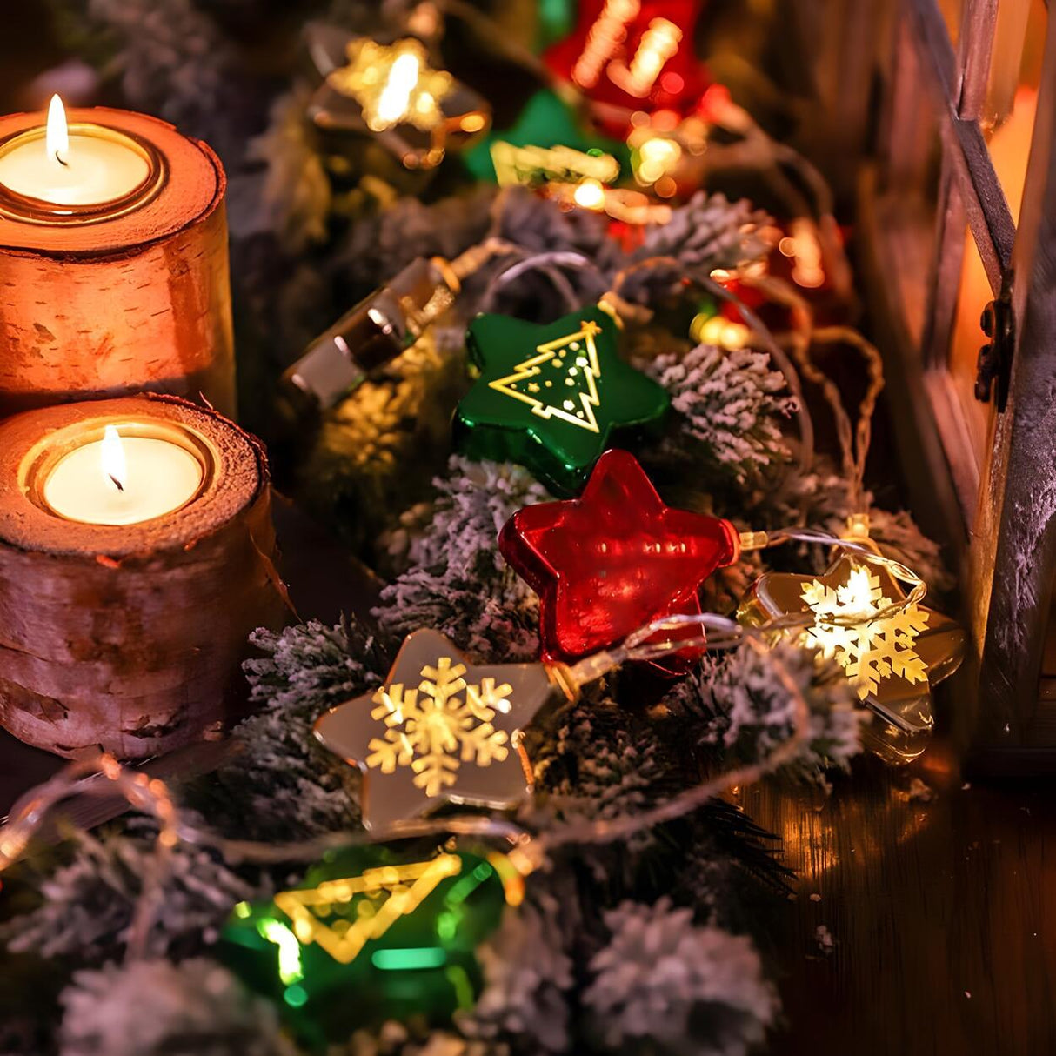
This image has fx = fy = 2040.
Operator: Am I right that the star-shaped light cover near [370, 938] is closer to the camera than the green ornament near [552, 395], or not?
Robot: yes
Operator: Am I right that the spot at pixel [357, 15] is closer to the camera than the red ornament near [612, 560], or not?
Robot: no
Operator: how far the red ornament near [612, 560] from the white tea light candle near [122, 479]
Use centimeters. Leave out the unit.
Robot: 11.3
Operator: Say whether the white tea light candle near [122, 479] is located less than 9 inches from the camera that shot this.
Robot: no
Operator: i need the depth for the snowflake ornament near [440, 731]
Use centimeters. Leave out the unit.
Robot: 43.2
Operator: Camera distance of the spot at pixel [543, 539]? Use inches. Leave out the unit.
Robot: 18.2
